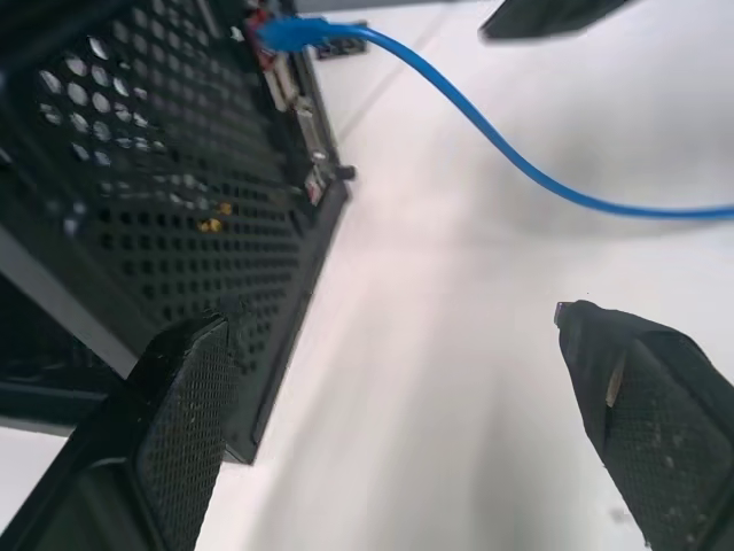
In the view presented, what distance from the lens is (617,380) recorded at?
0.076m

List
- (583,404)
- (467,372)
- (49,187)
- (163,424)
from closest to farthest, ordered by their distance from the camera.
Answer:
(163,424), (583,404), (49,187), (467,372)

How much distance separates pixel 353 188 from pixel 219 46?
0.153 meters

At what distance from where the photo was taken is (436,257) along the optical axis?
10.11 inches

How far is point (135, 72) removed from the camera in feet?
0.443

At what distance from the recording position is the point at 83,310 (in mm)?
118

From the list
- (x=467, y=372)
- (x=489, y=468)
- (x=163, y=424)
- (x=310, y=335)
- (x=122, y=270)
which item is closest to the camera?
(x=163, y=424)

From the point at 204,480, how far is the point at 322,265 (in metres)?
0.200

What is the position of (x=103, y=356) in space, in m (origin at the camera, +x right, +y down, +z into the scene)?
(-0.078, 0.023, 0.134)

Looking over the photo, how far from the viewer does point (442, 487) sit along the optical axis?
175mm

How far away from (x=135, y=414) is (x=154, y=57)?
12.5 centimetres

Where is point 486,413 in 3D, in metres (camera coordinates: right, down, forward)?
(0.051, 0.057, 0.190)

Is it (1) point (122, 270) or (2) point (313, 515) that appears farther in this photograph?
(2) point (313, 515)

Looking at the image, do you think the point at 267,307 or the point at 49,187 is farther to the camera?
the point at 267,307

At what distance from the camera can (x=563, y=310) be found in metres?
0.098

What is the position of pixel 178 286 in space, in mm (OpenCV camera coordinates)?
(-63, 3, 151)

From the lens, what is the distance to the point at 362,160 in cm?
33.5

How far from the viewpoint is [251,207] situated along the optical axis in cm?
19.6

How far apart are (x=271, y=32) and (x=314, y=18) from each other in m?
0.021

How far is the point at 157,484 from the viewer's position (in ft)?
0.198

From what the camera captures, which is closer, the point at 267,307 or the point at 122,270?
the point at 122,270

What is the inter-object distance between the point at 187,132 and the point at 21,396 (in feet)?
0.607

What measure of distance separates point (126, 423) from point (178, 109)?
0.124 metres
